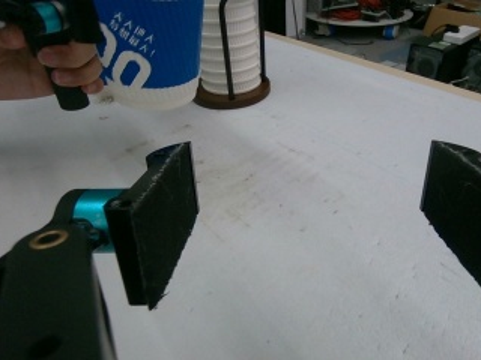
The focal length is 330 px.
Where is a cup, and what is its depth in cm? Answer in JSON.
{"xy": [152, 27], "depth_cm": 17.6}
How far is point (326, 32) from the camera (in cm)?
303.5
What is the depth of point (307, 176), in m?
0.297
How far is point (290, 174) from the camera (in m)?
0.300
